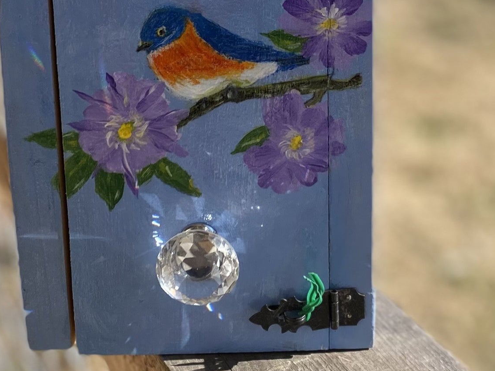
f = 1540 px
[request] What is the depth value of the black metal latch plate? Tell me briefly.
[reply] Maybe 576 mm.
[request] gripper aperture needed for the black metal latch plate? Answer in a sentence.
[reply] It's about 14 mm across.
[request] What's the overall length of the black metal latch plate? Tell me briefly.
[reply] 44 mm, roughly.
